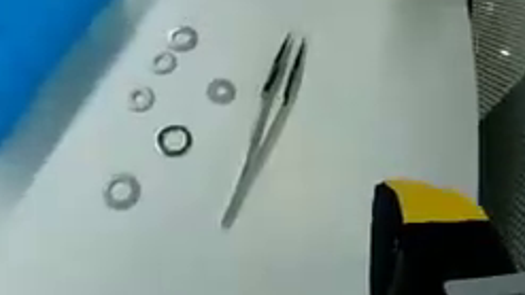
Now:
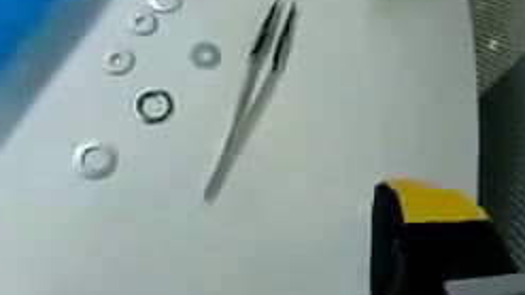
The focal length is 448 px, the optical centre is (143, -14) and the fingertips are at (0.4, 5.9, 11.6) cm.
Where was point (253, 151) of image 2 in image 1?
[266, 180]
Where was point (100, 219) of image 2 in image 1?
[127, 246]
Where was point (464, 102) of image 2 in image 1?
[466, 128]
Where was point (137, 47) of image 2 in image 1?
[156, 85]
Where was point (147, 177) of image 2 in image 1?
[169, 206]
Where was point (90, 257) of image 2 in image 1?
[117, 281]
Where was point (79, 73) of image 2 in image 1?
[103, 110]
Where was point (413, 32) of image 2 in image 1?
[418, 61]
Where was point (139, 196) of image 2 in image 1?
[161, 224]
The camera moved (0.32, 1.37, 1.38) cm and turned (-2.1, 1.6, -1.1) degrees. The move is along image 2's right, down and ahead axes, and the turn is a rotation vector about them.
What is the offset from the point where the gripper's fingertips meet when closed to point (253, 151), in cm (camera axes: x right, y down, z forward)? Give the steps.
In image 1: (266, 180)
Lens distortion: too large to triangulate
Depth by eye ≈ 18.9 cm
Right of the camera ≈ 5.0 cm
Down from the camera ≈ 7.5 cm
From the fingertips = (right, down, depth) - fingertips = (5.0, 7.5, 18.9) - (0.4, 5.9, 11.6) = (4.6, 1.6, 7.3) cm
Is that point where the fingertips would close? no
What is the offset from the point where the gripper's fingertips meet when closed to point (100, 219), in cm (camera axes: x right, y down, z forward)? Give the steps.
In image 1: (127, 246)
Lens distortion: too large to triangulate
Depth by eye ≈ 17.1 cm
Right of the camera ≈ -1.8 cm
Down from the camera ≈ 9.9 cm
From the fingertips = (right, down, depth) - fingertips = (-1.8, 9.9, 17.1) - (0.4, 5.9, 11.6) = (-2.2, 4.0, 5.5) cm
Is that point where the fingertips would close? no
